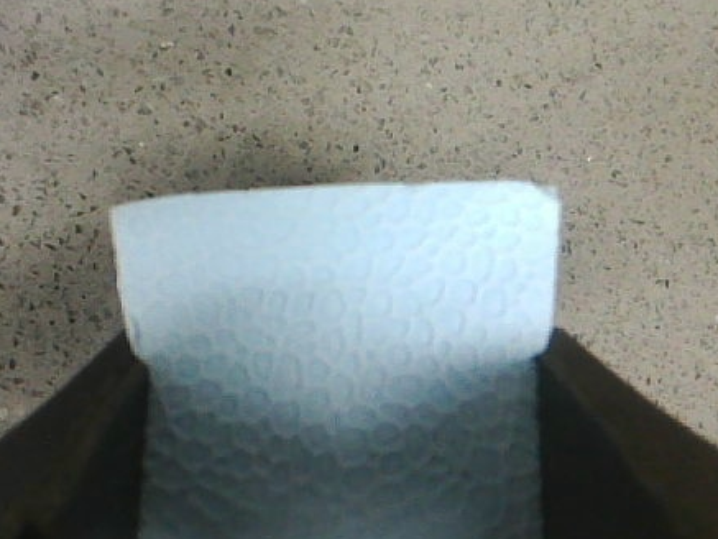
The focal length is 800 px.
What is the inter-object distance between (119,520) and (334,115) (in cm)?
17.4

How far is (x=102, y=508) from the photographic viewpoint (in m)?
0.089

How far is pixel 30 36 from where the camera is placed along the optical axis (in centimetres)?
22.3

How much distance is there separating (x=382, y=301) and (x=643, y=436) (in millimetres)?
35

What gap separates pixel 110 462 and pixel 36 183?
5.82 inches

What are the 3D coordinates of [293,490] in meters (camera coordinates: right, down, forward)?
(-0.008, 0.028, 0.105)

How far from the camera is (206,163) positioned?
234mm

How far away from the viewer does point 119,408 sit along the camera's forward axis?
9.3cm

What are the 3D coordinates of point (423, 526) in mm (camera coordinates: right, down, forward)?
(8, 32, 106)

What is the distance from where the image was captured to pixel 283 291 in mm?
104

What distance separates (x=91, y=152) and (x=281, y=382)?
0.144m

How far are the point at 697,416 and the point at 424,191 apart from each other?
0.688 ft

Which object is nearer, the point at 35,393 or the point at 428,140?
the point at 35,393

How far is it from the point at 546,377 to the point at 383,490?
0.083 ft

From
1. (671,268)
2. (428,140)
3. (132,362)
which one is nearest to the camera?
(132,362)

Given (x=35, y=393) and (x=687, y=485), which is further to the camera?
(x=35, y=393)

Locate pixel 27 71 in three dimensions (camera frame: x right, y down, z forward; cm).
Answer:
(-9.3, -5.5, 22.1)

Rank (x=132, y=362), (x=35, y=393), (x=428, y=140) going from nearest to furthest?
(x=132, y=362) < (x=35, y=393) < (x=428, y=140)

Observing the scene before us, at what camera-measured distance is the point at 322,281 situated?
0.342 feet

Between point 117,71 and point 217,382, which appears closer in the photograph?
point 217,382

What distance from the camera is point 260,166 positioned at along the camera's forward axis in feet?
0.787

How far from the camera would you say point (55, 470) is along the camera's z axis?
7.9cm

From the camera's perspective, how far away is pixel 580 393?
0.096m
